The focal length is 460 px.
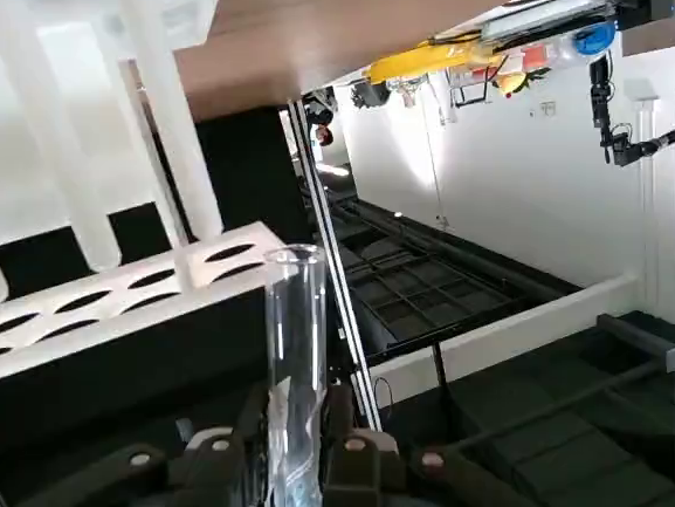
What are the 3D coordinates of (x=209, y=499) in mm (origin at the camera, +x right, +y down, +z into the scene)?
(-23, 45, 81)

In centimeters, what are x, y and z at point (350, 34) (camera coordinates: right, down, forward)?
(1.0, -17.0, 35.4)

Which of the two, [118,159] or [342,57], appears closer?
[118,159]

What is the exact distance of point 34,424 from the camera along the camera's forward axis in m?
1.28

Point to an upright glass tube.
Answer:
[298,360]

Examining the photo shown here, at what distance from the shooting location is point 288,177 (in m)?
1.32

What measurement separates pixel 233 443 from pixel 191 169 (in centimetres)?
7.1

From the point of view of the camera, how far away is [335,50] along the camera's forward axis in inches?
16.95

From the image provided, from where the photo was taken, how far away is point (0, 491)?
4.214ft

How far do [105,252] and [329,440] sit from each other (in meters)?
0.08

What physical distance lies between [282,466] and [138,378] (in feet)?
4.52

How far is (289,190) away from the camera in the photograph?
133.5 centimetres

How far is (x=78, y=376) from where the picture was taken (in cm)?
129.2

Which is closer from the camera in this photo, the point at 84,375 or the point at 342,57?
the point at 342,57

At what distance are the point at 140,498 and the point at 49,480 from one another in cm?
161.1

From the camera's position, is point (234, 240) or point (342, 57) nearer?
point (234, 240)

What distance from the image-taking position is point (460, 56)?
0.68m

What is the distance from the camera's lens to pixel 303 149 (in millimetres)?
1275
